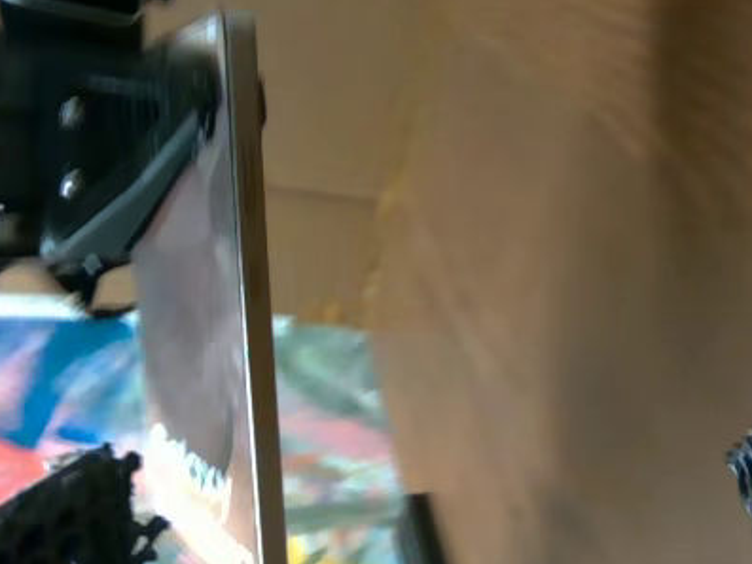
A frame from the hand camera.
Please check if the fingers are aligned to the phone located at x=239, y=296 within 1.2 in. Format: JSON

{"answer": false}

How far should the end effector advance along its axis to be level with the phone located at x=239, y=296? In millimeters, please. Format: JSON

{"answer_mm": 61}

